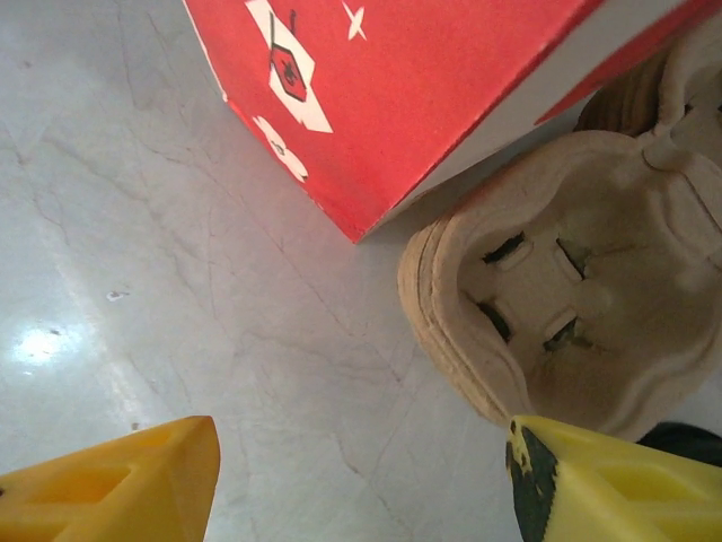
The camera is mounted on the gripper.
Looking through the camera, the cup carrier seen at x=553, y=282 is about 19.8 centimetres away.
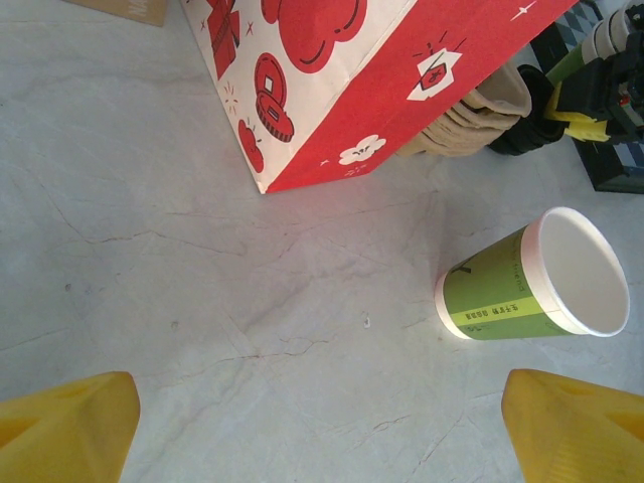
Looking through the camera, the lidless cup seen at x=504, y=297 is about 26.3 centimetres away.
